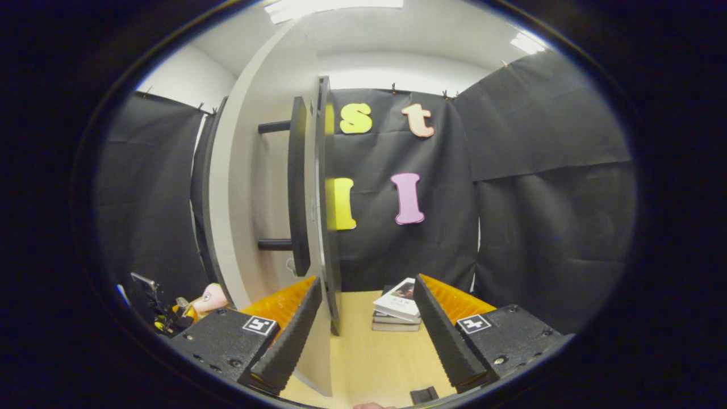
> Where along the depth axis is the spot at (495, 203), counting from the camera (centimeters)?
Roughly 70.1 cm.
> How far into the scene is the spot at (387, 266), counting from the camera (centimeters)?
Roughly 81.7 cm.
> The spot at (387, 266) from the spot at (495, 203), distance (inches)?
Roughly 24.6 in.
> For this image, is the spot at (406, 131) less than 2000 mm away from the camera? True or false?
True.
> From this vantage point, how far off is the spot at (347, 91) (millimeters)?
Roughly 841 mm.
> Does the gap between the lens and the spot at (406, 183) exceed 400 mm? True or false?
True.
